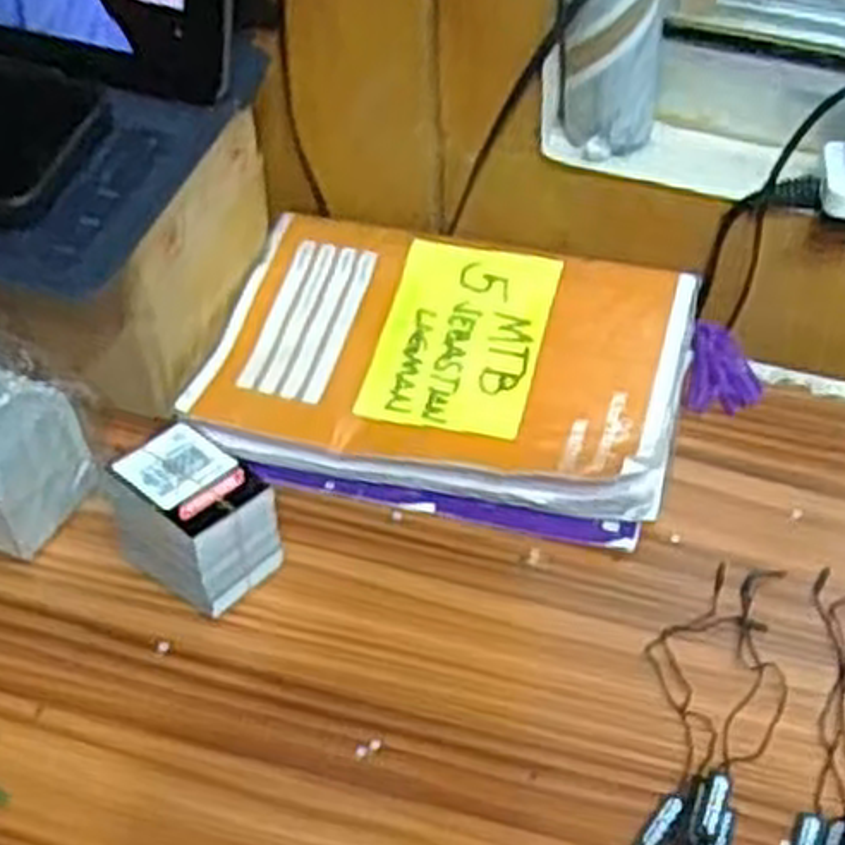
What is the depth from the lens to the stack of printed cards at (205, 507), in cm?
49.0
